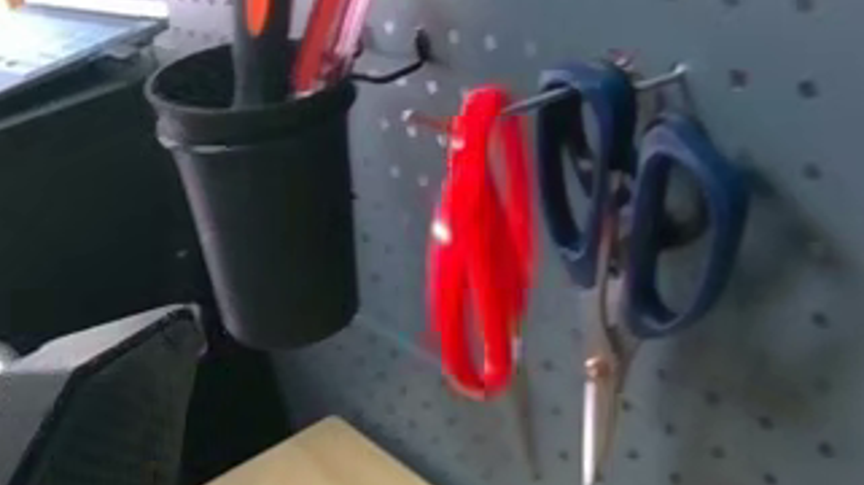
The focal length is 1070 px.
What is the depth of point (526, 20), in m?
0.38
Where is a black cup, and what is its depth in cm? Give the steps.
Location: (265, 171)
Edge pixels: (194, 217), (348, 166)
Apparent size = √((348 - 194)² + (217 - 166)²) = 162 px
True size ≈ 6.5 cm
Depth = focal length · true size / apparent size = 1070 · 6.5 / 162 = 42.9 cm
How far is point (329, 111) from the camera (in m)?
0.42
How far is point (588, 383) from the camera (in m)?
0.37
